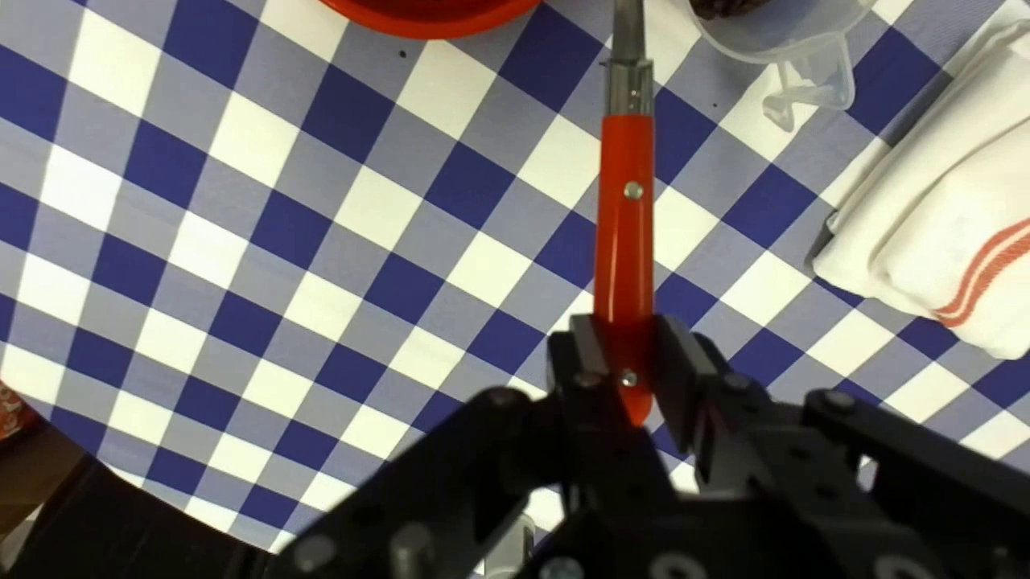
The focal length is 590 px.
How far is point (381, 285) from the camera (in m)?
0.40
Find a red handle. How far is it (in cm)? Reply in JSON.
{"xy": [624, 266], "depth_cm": 16.1}
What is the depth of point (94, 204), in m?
0.37
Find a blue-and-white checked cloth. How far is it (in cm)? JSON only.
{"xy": [298, 183], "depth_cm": 36.0}
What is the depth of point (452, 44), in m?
0.32
